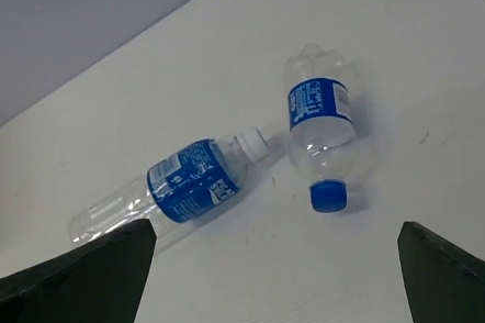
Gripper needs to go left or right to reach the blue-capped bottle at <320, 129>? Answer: For the blue-capped bottle at <320, 129>, it's right.
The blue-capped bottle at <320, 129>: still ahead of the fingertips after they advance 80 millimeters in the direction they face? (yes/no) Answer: yes
